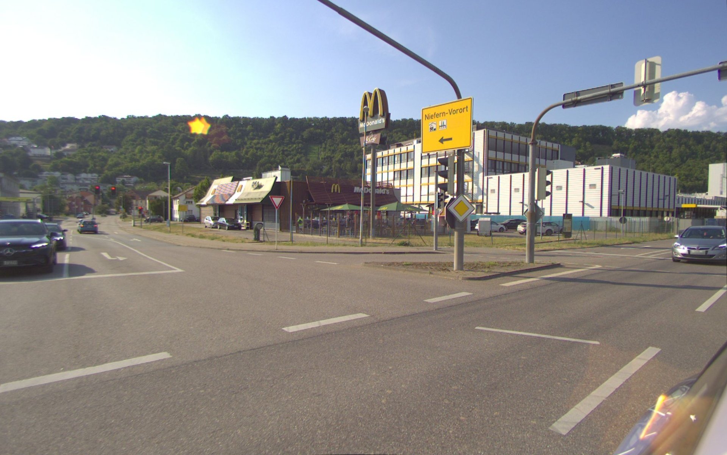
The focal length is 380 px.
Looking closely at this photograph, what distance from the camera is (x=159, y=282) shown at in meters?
9.50

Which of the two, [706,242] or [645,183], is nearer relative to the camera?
[706,242]

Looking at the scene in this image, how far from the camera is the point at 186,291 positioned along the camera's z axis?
325 inches

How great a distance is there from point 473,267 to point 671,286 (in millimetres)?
4723

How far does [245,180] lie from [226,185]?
19.9 feet

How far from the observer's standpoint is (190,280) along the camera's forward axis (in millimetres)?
9837

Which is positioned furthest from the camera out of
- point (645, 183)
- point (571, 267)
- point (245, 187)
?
point (645, 183)

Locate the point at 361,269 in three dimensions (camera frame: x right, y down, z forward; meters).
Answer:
(0.07, 1.46, 12.42)

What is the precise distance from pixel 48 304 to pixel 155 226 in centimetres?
5748

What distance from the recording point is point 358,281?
9.66 metres

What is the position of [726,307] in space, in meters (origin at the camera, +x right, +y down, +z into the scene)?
(6.57, 1.45, 6.72)

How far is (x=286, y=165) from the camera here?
46532 mm

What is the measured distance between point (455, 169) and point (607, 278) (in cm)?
7003

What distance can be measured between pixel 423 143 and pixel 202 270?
8.16 m

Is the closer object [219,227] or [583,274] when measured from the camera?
[583,274]

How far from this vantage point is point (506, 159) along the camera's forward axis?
74.7 meters

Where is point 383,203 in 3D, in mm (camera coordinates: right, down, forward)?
(2972, -2310, 45240)

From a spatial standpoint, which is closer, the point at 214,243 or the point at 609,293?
the point at 609,293

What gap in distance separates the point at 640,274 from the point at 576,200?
53.2 meters

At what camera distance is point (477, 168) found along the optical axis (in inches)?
2875

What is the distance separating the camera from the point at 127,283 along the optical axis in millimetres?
9507

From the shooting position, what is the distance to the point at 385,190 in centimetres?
4637

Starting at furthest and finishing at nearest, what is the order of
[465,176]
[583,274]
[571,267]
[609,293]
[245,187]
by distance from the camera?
[465,176], [245,187], [571,267], [583,274], [609,293]
